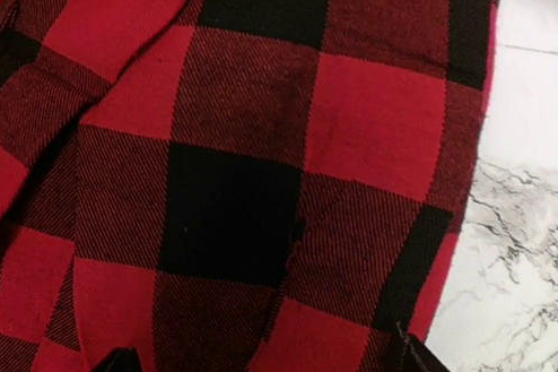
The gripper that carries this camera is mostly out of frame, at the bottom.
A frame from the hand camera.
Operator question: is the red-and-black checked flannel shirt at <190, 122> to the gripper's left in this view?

Yep

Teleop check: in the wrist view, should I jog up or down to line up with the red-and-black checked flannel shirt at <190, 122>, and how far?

Up: 52 mm

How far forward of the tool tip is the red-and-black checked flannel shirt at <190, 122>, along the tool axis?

42 mm

